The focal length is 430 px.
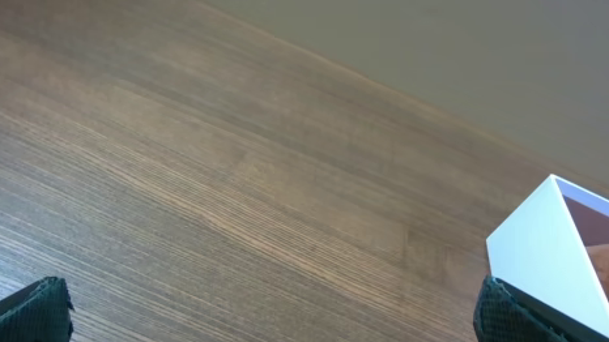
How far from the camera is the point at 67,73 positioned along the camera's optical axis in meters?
0.382

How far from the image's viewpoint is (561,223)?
0.330 m

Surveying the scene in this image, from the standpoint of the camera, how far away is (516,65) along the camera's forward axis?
57.8cm

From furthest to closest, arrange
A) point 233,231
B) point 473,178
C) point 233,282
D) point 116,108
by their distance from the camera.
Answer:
point 473,178, point 116,108, point 233,231, point 233,282

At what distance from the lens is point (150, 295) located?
0.259m

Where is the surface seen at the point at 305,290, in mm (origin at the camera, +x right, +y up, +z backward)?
(0, -84, -306)

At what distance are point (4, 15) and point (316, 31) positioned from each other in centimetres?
39.0

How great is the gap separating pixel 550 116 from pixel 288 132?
1.294ft

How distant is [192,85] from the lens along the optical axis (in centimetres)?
44.4

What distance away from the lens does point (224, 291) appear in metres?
0.281

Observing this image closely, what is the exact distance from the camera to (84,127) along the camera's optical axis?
34.1cm

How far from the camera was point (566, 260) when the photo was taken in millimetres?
303

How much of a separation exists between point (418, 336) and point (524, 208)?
16.6cm

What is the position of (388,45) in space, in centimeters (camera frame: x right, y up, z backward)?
(11.8, 17.9, -60.0)

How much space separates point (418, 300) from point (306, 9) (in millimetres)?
429

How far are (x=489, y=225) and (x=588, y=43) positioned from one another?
0.287m

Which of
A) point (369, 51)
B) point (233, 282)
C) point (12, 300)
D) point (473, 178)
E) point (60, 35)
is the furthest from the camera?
point (369, 51)

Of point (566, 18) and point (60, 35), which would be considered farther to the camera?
point (566, 18)

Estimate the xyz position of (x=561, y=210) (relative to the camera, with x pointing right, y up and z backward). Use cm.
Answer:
(19.6, -3.0, -33.9)

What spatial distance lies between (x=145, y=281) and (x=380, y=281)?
17.7cm

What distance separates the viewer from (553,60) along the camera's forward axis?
56.5 centimetres

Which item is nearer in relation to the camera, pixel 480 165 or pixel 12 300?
pixel 12 300

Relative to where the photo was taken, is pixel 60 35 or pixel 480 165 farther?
pixel 480 165
